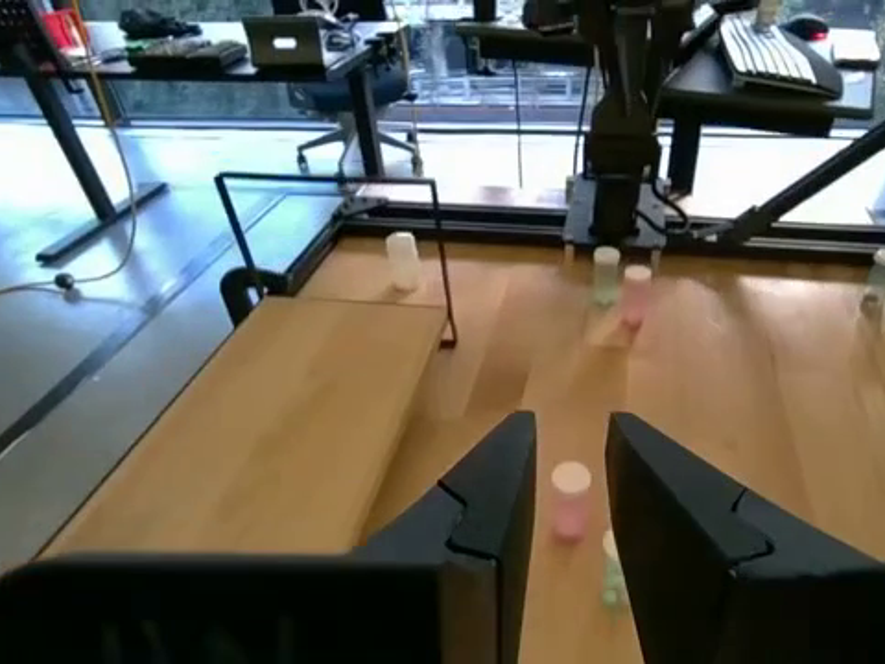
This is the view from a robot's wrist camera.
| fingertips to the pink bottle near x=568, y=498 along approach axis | 9.6 inches |
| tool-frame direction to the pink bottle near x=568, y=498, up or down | down |
